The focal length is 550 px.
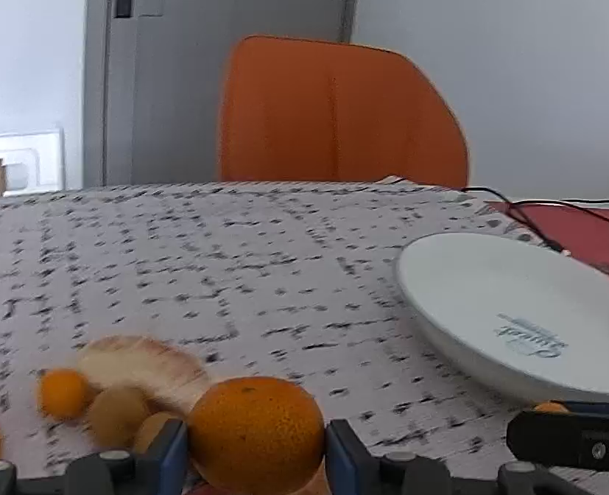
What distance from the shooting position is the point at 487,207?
598 mm

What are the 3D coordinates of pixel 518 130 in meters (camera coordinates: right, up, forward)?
(0.496, 0.276, 1.185)

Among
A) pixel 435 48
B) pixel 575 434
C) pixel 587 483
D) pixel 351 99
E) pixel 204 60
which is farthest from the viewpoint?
pixel 204 60

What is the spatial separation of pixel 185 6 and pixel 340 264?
142.5cm

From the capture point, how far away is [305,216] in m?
0.50

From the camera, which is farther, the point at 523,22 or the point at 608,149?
the point at 523,22

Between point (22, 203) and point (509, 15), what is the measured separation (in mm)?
1141

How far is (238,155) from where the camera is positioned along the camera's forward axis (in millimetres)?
741

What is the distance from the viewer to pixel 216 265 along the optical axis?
0.39 metres

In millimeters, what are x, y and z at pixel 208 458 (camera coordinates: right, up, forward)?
(-24, -54, 132)

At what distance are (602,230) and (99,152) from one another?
145.1cm

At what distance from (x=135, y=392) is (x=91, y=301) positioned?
0.11 metres

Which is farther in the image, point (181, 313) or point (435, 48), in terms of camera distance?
point (435, 48)

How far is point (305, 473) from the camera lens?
0.438ft

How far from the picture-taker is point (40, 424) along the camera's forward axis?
0.23 meters

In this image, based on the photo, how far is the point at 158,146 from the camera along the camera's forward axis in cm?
170.0

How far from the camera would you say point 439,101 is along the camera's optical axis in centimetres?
94.7

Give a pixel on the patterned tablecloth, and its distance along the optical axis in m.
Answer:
(148, 267), 0.371 m
